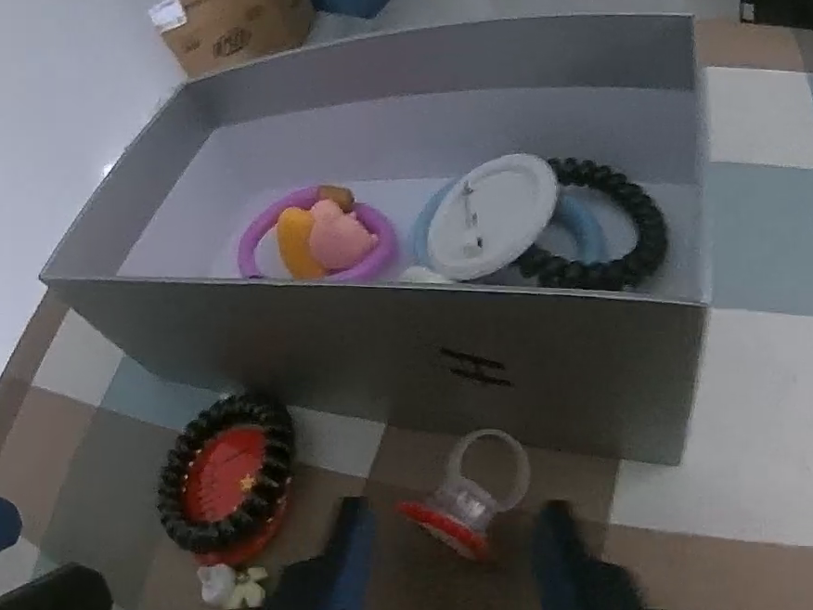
1. 20 millimeters wide hole, the white round lid pass or not
nope
2. what depth is the white round lid at
152 millimeters
3. Tell me the distance between the white round lid seen at <496, 209> and the grey box seen at <397, 113>.
57 millimeters
